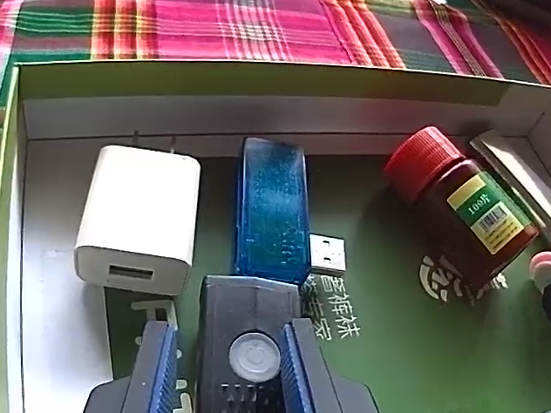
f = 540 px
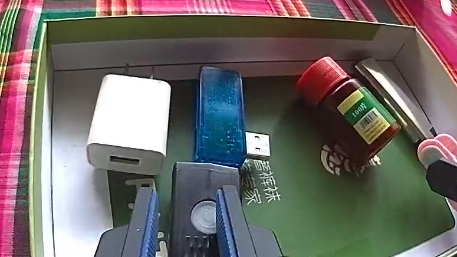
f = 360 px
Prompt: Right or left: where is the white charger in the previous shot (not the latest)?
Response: left

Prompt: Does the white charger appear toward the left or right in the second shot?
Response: left

